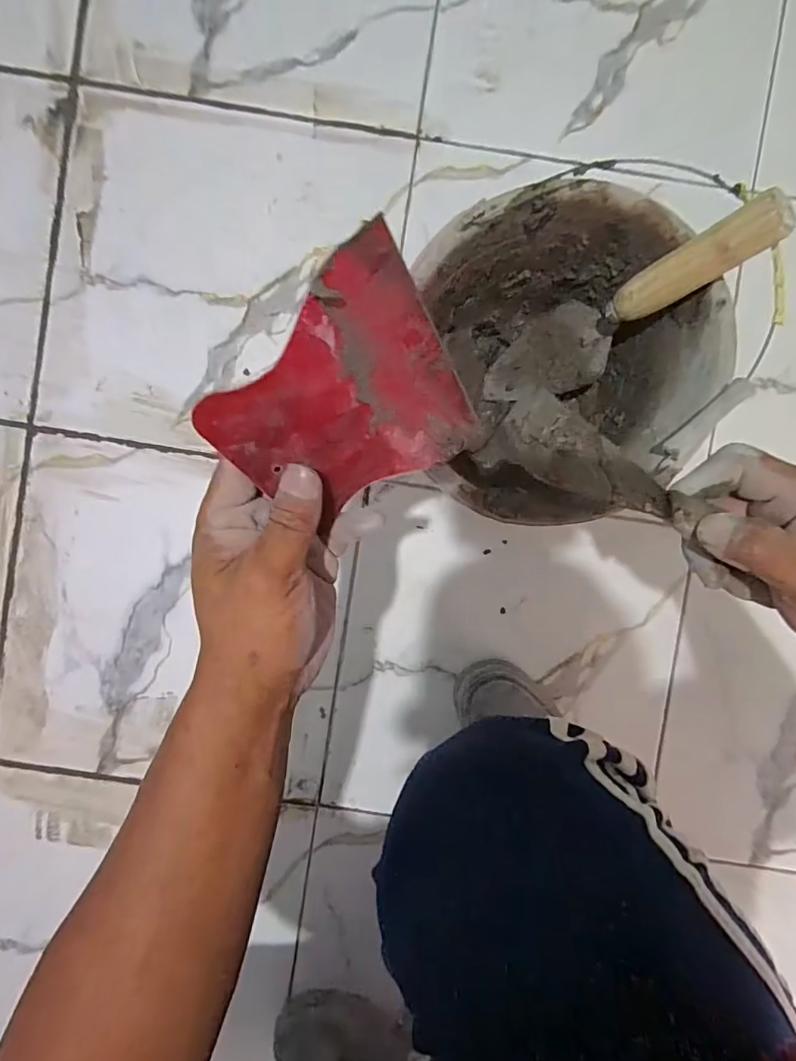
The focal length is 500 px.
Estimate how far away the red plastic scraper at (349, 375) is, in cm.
24.1
